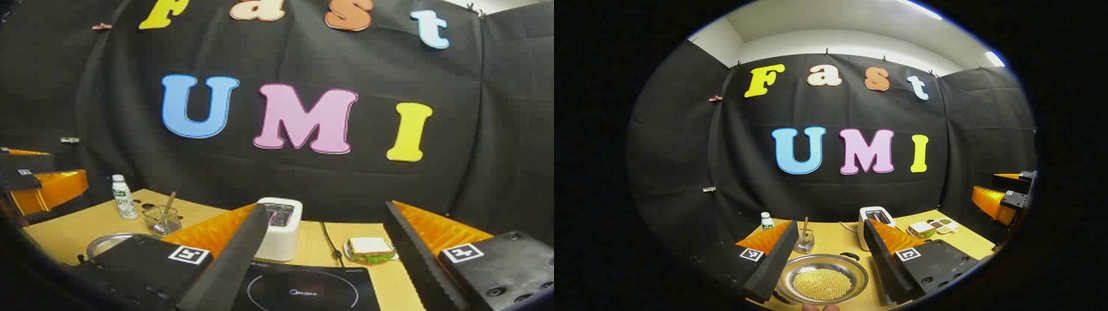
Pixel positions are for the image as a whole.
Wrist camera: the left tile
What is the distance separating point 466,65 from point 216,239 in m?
1.145

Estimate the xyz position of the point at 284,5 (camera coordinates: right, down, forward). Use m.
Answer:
(-0.012, -0.725, 0.760)

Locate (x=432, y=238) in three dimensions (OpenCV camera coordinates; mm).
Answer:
(72, 51, 83)

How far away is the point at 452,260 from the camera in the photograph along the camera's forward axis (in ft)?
0.182

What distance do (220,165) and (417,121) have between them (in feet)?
2.782

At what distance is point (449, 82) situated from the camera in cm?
69.5

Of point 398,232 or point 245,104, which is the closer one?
point 398,232

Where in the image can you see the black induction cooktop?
(302, 298)

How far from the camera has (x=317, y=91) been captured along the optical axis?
79.9 centimetres

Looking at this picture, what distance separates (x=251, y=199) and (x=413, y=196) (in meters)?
0.705

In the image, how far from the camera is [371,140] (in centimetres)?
80.6

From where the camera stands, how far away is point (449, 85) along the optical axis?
697 millimetres

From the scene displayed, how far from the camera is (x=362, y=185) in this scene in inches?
33.47

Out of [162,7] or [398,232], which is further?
[162,7]

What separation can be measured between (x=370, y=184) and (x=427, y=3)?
101.5cm

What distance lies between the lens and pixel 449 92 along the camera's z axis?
2.311 ft

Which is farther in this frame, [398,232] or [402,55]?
[402,55]

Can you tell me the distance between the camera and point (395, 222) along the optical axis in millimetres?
114

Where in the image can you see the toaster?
(280, 225)
